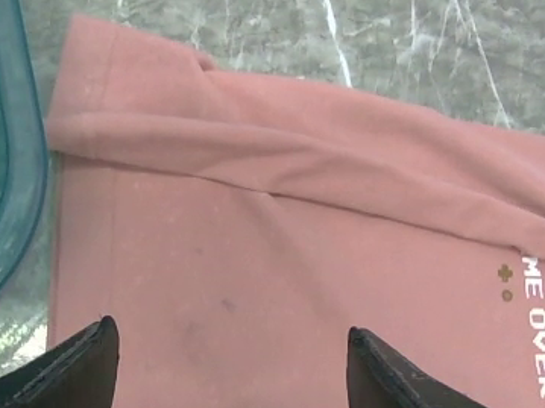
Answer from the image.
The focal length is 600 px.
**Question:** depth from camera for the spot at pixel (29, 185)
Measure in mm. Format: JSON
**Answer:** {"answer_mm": 222}

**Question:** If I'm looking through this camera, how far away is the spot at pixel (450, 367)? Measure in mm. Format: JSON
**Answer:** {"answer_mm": 341}

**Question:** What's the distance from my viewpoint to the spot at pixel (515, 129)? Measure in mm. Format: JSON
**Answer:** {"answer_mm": 410}

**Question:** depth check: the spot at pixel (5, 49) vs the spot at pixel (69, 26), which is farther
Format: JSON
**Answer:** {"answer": "spot at pixel (69, 26)"}

